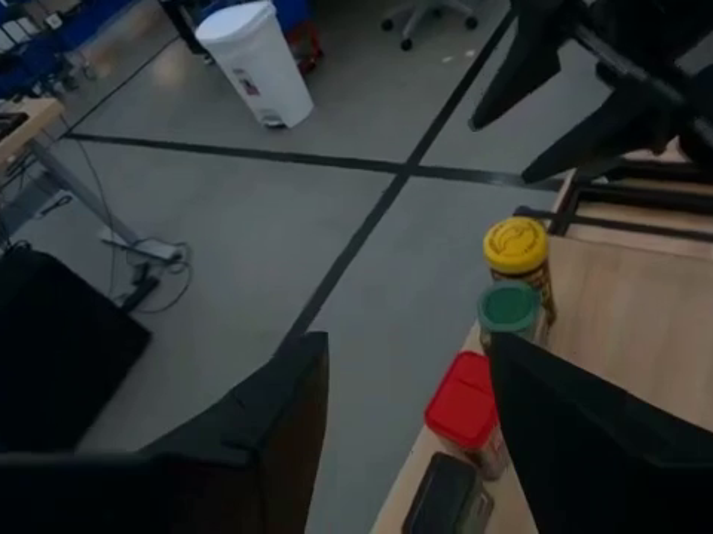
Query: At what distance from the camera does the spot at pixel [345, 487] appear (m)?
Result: 1.38 metres.
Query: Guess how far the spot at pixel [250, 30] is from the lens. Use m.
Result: 2.50 metres.
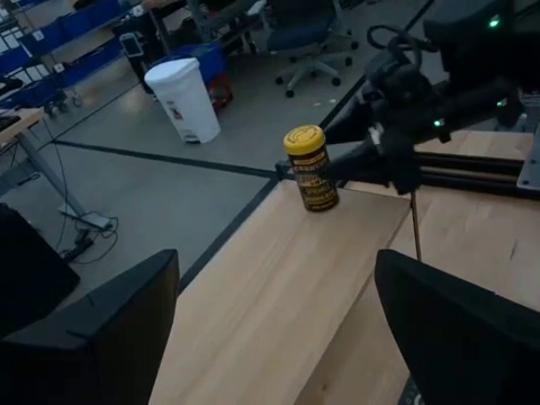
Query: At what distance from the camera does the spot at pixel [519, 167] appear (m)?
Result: 0.62 metres.
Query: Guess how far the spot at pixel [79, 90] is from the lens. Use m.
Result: 5.32 metres.
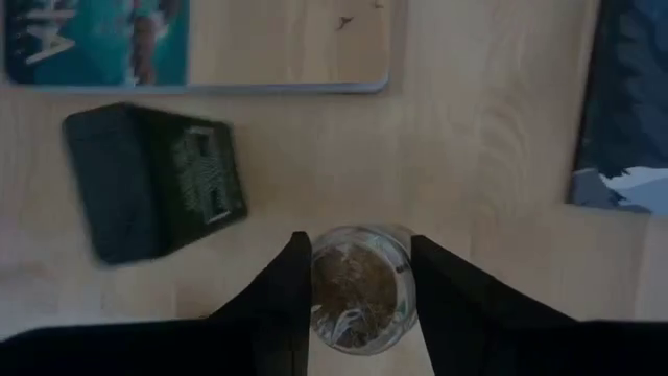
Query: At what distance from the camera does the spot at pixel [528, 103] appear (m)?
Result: 0.17 metres.
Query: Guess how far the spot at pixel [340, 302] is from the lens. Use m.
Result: 0.09 metres.
